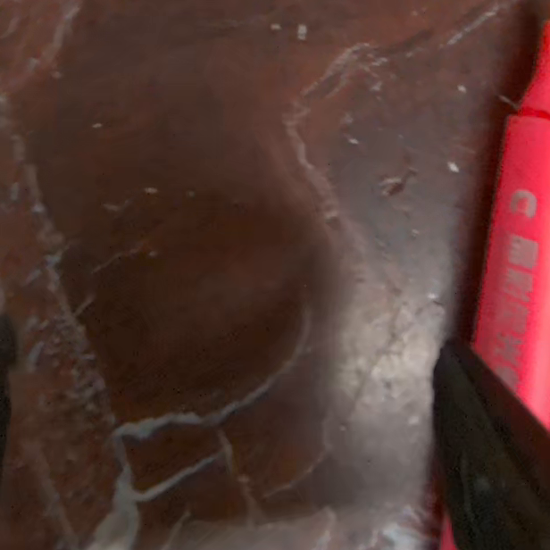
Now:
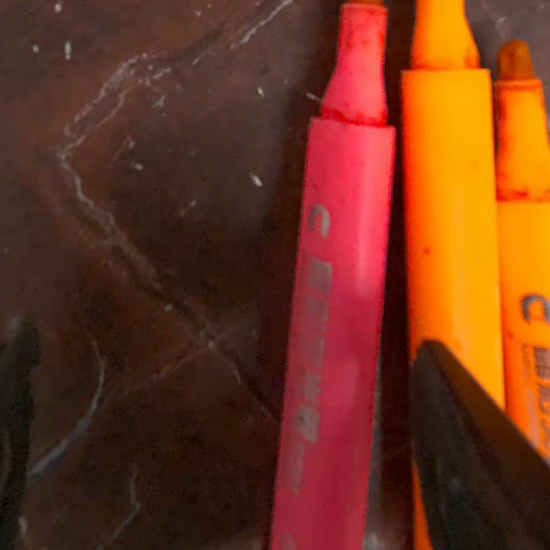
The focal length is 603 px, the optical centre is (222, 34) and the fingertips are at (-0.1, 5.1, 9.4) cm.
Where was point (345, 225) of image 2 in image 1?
[549, 209]
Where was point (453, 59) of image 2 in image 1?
out of view
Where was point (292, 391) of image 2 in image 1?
[485, 354]
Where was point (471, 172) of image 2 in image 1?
out of view
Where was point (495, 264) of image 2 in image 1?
out of view
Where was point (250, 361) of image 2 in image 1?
[438, 326]
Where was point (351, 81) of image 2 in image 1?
out of view
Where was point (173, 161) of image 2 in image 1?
[384, 140]
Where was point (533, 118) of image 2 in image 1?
out of view
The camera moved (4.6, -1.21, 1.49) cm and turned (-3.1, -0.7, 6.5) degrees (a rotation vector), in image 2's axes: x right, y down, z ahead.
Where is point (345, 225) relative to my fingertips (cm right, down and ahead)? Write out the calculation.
Same point in image 1: (549, 209)
Lens distortion: small
Corrected for the turn = (549, 209) rotated by (3.1, 0.7, -6.5) degrees = (570, 137)
Shift in x = 570 - 345 = 225 px
Pixels from centre = 570 - 222 = 348 px
Depth = (focal length × move right - pixels from centre × move ahead) / shift = (603 × 4.6 - 348 × 1.49) / 225 = (2773.8 - 518.52) / 225 = 2255.28 / 225 = 10.0 cm
Right of the camera ≈ 2.0 cm
Down from the camera ≈ 3.0 cm
From the fingertips = (right, down, depth) - fingertips = (2.0, 3.0, 10.0) - (-0.1, 5.1, 9.4) = (2.1, -2.1, 0.6) cm
Would closing now pinch that exact spot? maybe
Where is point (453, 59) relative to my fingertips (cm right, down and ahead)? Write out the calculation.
Same point in image 1: out of view, so can't triangulate
Depth ≈ 10.6 cm
Right of the camera = (x - centre x) × depth / focal length = (453 - 222) × 10.6 / 603 = 4.1 cm
Down from the camera = (y - centre y) × depth / focal length = (59 - 34) × 10.6 / 603 = 0.4 cm
From the fingertips = (right, down, depth) - fingertips = (4.1, 0.4, 10.6) - (-0.1, 5.1, 9.4) = (4.2, -4.7, 1.2) cm
Would closing now pinch that exact spot? no
